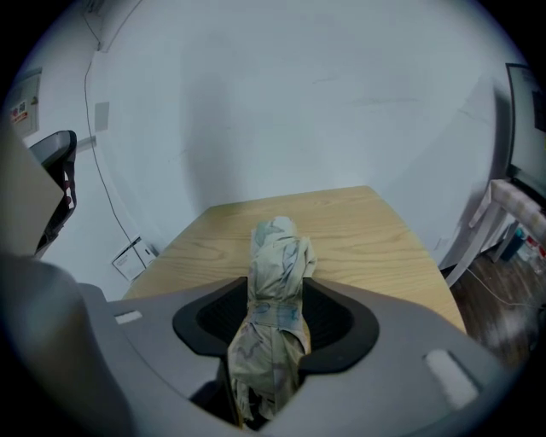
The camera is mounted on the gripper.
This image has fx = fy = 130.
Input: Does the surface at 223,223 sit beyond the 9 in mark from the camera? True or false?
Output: true
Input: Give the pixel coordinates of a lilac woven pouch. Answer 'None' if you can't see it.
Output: None
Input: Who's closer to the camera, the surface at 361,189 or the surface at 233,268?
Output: the surface at 233,268
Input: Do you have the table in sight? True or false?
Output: true
